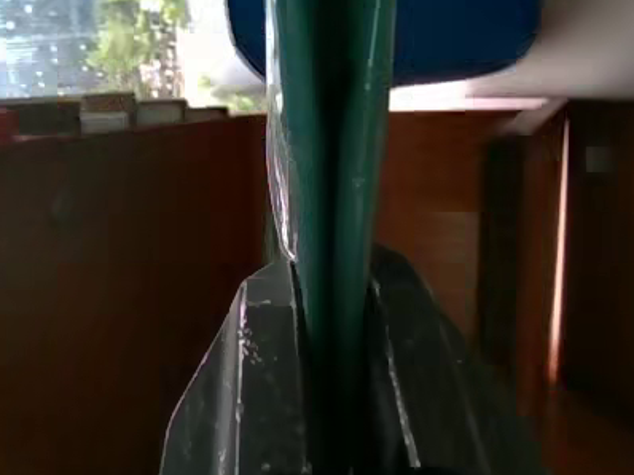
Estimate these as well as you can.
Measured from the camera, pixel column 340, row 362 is 0.07 m away.
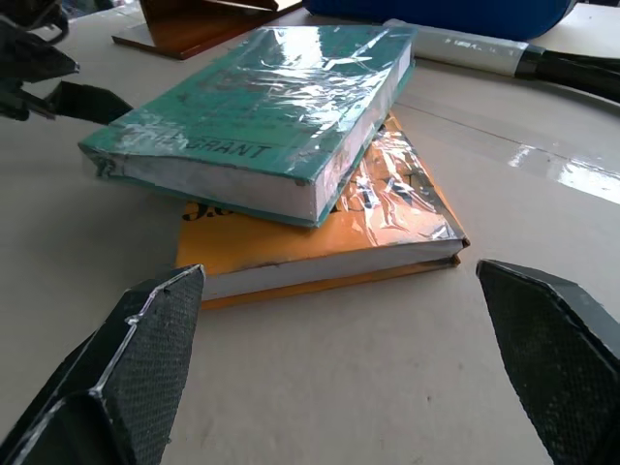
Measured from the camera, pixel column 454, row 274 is 0.20 m away.
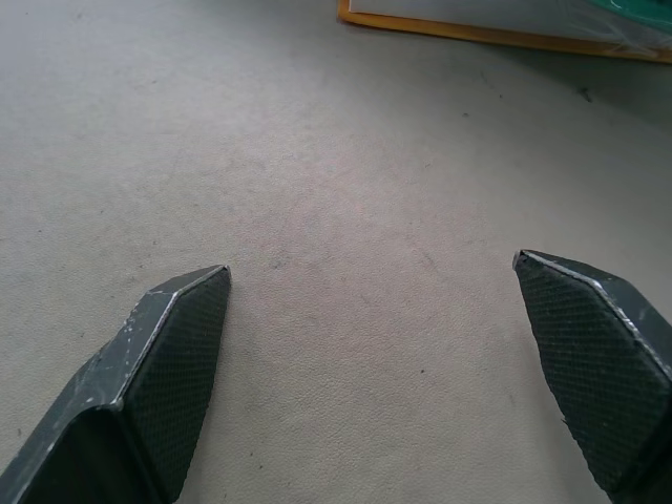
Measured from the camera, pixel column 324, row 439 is 0.09 m away.
